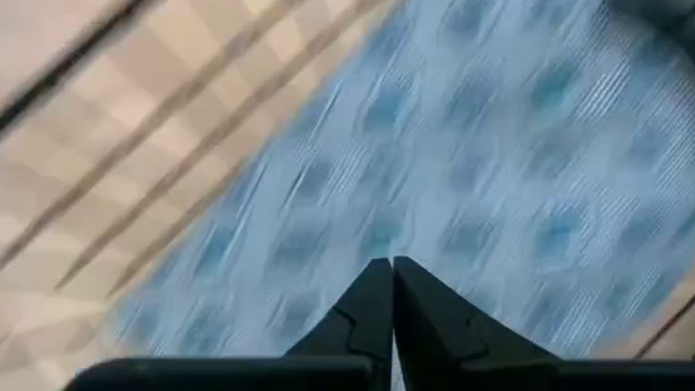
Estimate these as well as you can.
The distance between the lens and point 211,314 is 21.5 cm.
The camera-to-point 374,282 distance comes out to 8.8 cm.
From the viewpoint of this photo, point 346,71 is 24.4 cm away.
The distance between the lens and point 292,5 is 25.8 cm.
